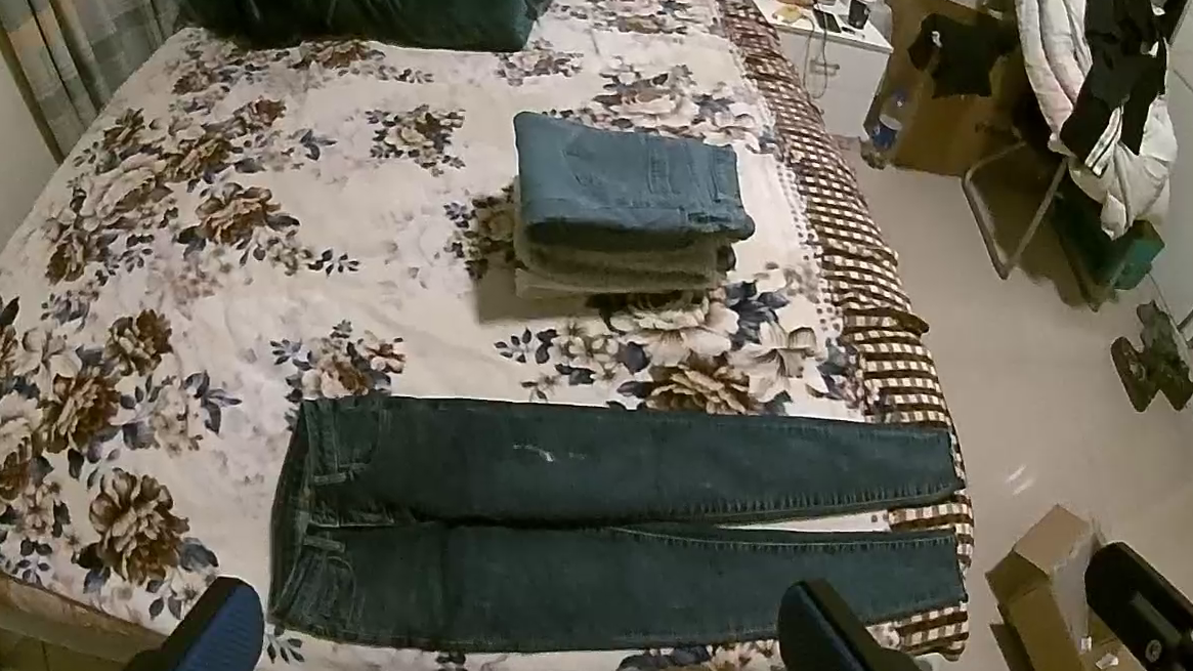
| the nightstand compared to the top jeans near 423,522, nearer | The top jeans |
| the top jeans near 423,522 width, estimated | 298 mm |
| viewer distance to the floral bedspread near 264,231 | 986 mm |
